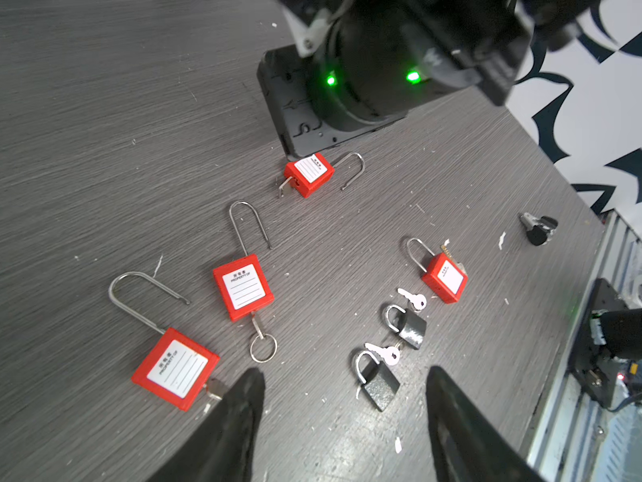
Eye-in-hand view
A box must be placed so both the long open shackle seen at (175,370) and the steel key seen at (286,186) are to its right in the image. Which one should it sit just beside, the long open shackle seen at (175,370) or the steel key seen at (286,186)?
the long open shackle

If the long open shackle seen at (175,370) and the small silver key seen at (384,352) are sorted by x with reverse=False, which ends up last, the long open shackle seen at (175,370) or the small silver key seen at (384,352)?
the small silver key

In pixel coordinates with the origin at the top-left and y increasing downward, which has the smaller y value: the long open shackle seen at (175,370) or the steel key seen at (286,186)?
the steel key

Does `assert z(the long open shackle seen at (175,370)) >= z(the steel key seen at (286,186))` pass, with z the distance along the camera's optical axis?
no

